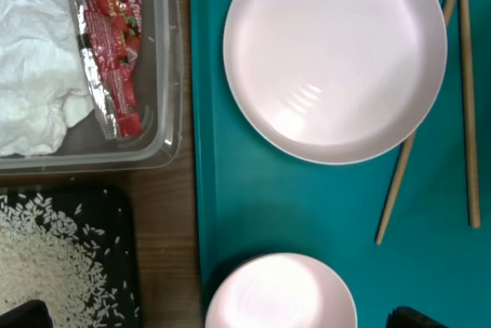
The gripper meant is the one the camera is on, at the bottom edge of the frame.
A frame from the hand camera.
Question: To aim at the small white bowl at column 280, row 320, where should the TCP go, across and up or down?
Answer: 0.054 m to the right, then 0.168 m down

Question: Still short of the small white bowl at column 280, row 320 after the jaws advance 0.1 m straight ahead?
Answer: Yes

